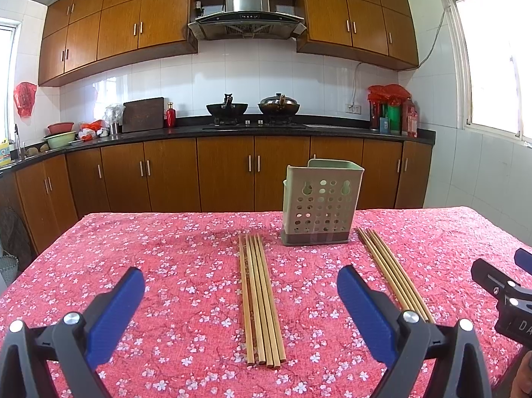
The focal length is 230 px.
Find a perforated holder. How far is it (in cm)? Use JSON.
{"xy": [322, 191], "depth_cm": 36.8}
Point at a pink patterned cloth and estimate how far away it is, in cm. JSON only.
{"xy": [177, 373], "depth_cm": 17.5}
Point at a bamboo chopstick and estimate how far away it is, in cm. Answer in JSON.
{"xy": [242, 259], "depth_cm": 36.4}
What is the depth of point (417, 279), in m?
0.280
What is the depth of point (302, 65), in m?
1.796
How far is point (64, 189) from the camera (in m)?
1.511
